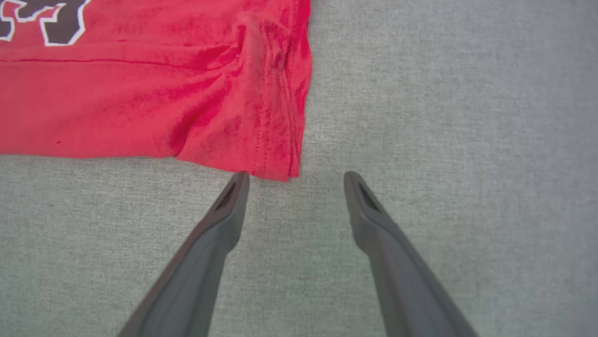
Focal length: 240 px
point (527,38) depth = 15 cm
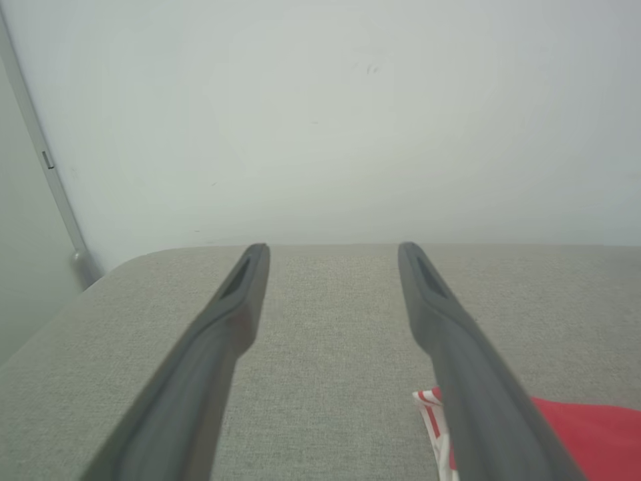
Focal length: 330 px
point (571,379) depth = 26 cm
